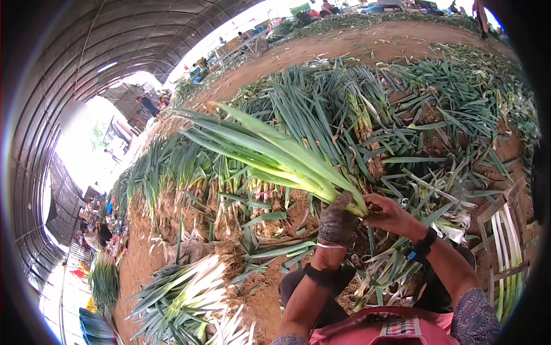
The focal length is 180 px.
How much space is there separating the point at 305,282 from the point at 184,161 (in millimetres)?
1473

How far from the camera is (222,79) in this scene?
12.894 ft

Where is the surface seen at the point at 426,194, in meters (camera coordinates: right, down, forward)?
(0.646, 0.064, 0.559)

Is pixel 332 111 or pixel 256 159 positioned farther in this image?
pixel 332 111

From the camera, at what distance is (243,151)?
1.352 feet

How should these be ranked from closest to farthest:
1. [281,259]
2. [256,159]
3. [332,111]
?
[256,159], [281,259], [332,111]

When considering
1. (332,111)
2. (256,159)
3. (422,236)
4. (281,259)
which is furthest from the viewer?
(332,111)

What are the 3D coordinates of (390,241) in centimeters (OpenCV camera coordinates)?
(46.5, 25.0, 58.2)

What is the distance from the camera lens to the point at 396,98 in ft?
3.225

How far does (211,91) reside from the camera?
368.1 centimetres

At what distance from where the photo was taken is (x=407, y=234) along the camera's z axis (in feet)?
0.859

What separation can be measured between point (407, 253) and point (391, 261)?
323mm

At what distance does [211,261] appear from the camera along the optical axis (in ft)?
2.915

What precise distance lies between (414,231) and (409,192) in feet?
1.747

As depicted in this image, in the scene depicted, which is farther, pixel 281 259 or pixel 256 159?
pixel 281 259

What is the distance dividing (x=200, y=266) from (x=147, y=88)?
41.335 ft

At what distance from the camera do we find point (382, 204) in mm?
314

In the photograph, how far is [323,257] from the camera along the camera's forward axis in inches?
11.92

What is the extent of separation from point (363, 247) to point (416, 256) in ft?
1.373

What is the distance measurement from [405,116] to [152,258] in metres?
2.602

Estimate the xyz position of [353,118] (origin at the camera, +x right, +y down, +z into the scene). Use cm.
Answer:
(45.0, -35.8, 92.5)

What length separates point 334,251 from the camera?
0.989 ft
